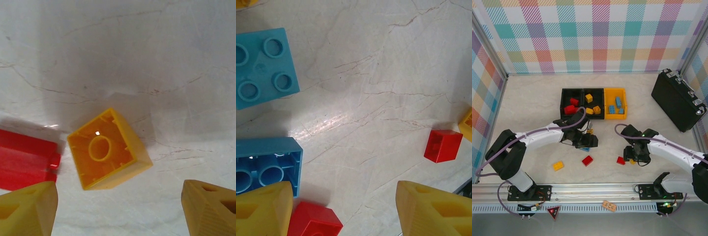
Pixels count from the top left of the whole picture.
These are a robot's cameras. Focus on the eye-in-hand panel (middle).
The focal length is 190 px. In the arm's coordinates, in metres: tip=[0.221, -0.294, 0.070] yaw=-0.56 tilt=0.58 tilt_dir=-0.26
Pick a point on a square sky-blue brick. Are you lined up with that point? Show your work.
Square sky-blue brick: pixel (254, 66)
Spot straight below the gripper: (304, 151)
Offset right in the picture ≈ -0.027 m
Offset up in the picture ≈ 0.058 m
Picture right, in the arm's axes = (cos(yaw), sin(yaw)) = (cos(-0.56), sin(-0.56)) = (0.847, -0.531)
Picture up, in the arm's axes = (-sin(yaw), cos(yaw)) = (0.531, 0.847)
Move = offset right × picture right + offset up × picture up = -0.027 × (0.847, -0.531) + 0.058 × (0.531, 0.847) = (0.008, 0.063) m
Goal = tip + move = (0.221, -0.294) + (0.008, 0.063) = (0.229, -0.231) m
Length of the move = √(0.008² + 0.063²) = 0.064 m
Lined up (within 0.02 m)? 0.064 ≥ 0.02, so no
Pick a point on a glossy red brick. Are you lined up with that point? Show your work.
Glossy red brick: pixel (313, 221)
Spot straight below the gripper: (304, 151)
Offset right in the picture ≈ -0.004 m
Offset up in the picture ≈ -0.040 m
Picture right, in the arm's axes = (cos(yaw), sin(yaw)) = (cos(-0.56), sin(-0.56)) = (0.847, -0.531)
Picture up, in the arm's axes = (-sin(yaw), cos(yaw)) = (0.531, 0.847)
Move = offset right × picture right + offset up × picture up = -0.004 × (0.847, -0.531) + (-0.040) × (0.531, 0.847) = (-0.025, -0.032) m
Goal = tip + move = (0.221, -0.294) + (-0.025, -0.032) = (0.196, -0.326) m
Length of the move = √((-0.025)² + (-0.032)²) = 0.041 m
Lined up (within 0.02 m)? 0.041 ≥ 0.02, so no
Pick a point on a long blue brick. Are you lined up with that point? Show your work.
Long blue brick: pixel (237, 172)
Spot straight below the gripper: (304, 151)
Offset right in the picture ≈ -0.042 m
Offset up in the picture ≈ 0.005 m, after correcting for the viewing angle (in raw pixels, the point is below the landing spot)
Picture right, in the arm's axes = (cos(yaw), sin(yaw)) = (cos(-0.56), sin(-0.56)) = (0.847, -0.531)
Picture up, in the arm's axes = (-sin(yaw), cos(yaw)) = (0.531, 0.847)
Move = offset right × picture right + offset up × picture up = -0.042 × (0.847, -0.531) + 0.005 × (0.531, 0.847) = (-0.033, 0.027) m
Goal = tip + move = (0.221, -0.294) + (-0.033, 0.027) = (0.188, -0.267) m
Length of the move = √((-0.033)² + 0.027²) = 0.043 m
Lined up (within 0.02 m)? 0.043 ≥ 0.02, so no
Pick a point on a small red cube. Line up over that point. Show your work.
Small red cube: pixel (442, 145)
Spot straight below the gripper: (304, 151)
Offset right in the picture ≈ 0.143 m
Offset up in the picture ≈ -0.025 m, after correcting for the viewing angle (in raw pixels, the point is above the landing spot)
Picture right, in the arm's axes = (cos(yaw), sin(yaw)) = (cos(-0.56), sin(-0.56)) = (0.847, -0.531)
Picture up, in the arm's axes = (-sin(yaw), cos(yaw)) = (0.531, 0.847)
Move = offset right × picture right + offset up × picture up = 0.143 × (0.847, -0.531) + (-0.025) × (0.531, 0.847) = (0.108, -0.097) m
Goal = tip + move = (0.221, -0.294) + (0.108, -0.097) = (0.329, -0.391) m
Length of the move = √(0.108² + (-0.097)²) = 0.145 m
Lined up before the move (within 0.02 m)? 0.145 ≥ 0.02, so no
